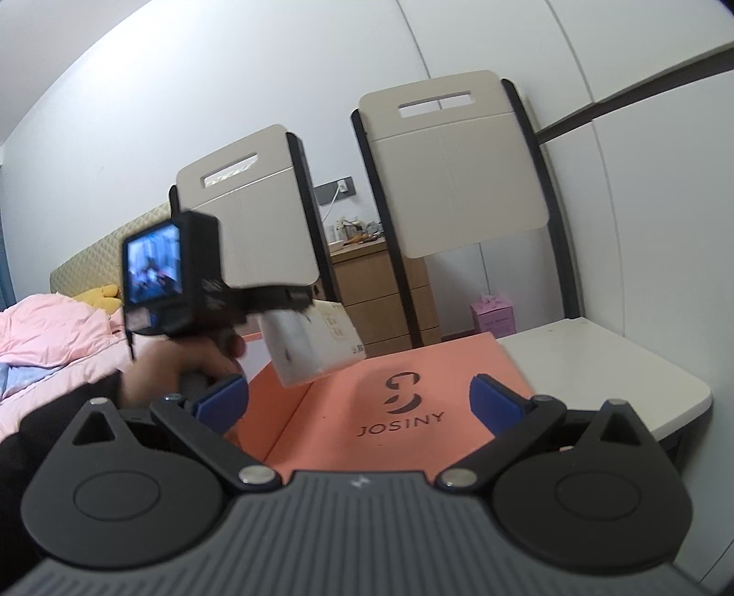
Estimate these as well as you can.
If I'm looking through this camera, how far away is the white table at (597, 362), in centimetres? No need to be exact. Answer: About 39 cm.
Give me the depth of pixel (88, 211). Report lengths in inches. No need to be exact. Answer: 62 in from the camera.
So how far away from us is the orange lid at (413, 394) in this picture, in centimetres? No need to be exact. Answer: Estimated at 42 cm.
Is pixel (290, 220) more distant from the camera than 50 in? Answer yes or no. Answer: no
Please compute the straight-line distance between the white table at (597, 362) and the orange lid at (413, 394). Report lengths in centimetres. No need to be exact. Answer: It comes to 27 cm.
